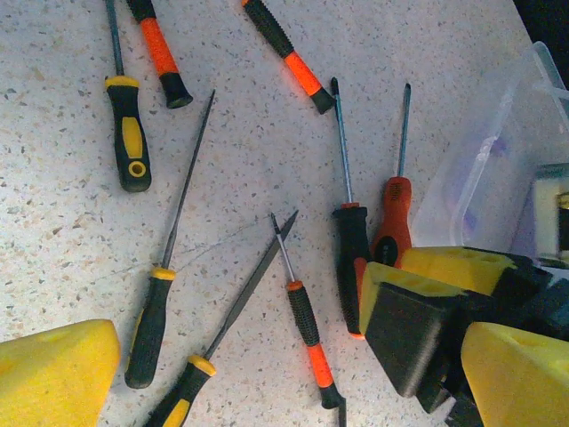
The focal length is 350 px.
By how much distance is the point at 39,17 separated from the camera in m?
0.172

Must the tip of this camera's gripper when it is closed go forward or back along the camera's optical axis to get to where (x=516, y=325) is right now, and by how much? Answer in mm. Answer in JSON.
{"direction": "forward", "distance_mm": 40}

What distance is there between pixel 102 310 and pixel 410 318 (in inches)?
6.06

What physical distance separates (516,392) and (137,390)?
182 mm

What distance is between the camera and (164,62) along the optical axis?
0.193 meters

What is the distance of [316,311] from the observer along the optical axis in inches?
9.99

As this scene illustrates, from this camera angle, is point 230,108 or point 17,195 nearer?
point 17,195

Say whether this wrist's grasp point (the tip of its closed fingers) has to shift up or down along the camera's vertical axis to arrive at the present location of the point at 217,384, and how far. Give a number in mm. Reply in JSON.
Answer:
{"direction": "down", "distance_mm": 71}

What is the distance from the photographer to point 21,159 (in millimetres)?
165

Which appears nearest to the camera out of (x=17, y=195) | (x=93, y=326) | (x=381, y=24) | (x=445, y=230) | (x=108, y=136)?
(x=93, y=326)

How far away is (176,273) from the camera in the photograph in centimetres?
20.1

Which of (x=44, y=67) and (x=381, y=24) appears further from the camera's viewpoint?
(x=381, y=24)

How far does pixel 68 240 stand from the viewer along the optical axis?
0.173 m

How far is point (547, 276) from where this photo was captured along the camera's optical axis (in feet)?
0.565

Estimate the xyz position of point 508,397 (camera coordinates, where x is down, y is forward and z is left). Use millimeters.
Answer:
(40, 75, -49)

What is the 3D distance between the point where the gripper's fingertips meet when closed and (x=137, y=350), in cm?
11.5

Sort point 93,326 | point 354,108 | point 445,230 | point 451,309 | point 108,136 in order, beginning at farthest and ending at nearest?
point 445,230, point 354,108, point 108,136, point 451,309, point 93,326

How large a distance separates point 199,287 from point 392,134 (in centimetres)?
21.4

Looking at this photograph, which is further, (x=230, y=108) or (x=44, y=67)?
(x=230, y=108)

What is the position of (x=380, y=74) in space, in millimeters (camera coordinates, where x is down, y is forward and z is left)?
(-123, 306, -86)

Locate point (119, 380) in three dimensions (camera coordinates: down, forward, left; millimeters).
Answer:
(85, 174, 84)

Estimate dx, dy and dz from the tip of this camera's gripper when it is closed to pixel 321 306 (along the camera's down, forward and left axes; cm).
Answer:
(3.5, 16.4, -2.6)

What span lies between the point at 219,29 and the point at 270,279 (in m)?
0.168

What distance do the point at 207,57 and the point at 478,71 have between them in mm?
333

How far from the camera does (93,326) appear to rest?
0.084m

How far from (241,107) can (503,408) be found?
0.207 metres

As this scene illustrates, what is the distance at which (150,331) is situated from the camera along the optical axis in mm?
177
